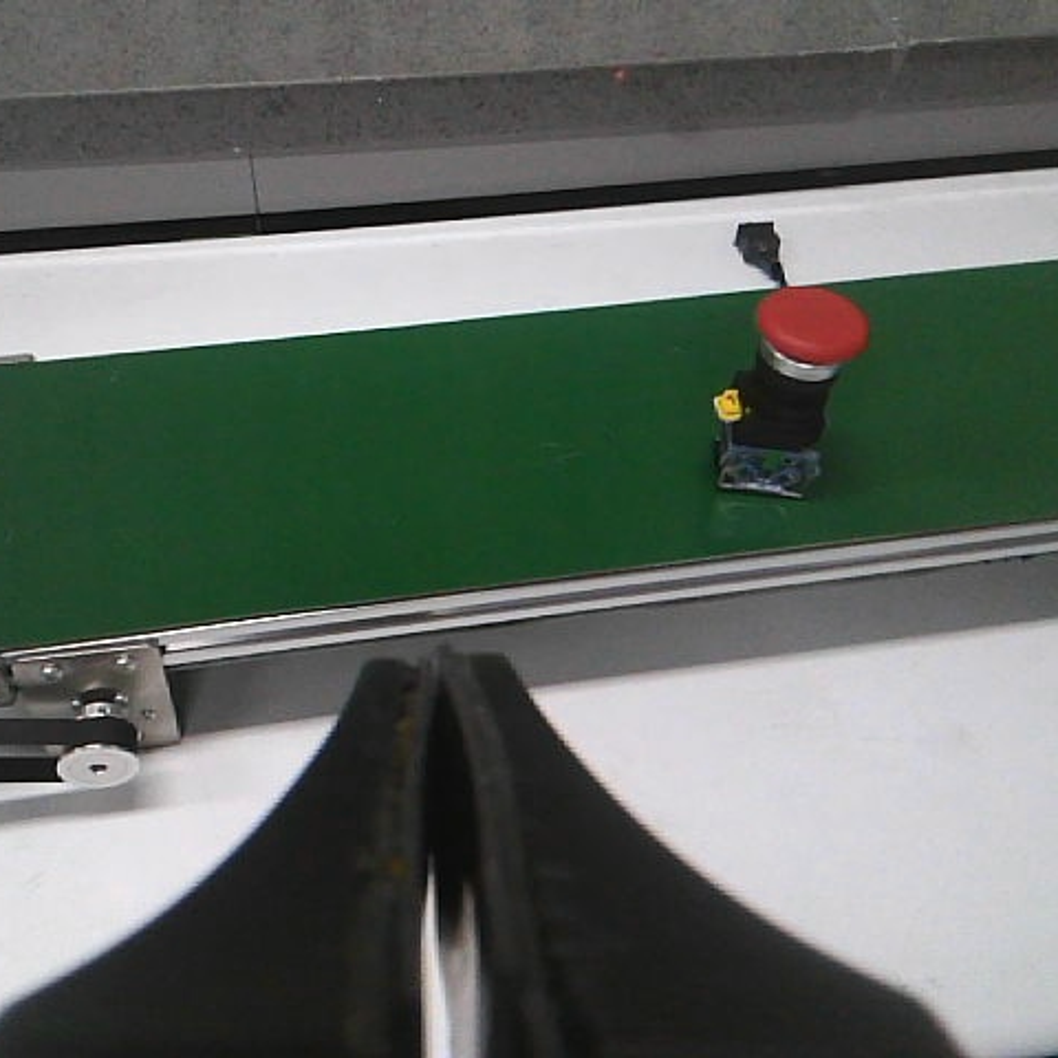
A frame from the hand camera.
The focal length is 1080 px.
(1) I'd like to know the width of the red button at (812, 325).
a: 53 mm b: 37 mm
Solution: b
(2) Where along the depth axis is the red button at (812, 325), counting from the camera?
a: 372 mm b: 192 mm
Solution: a
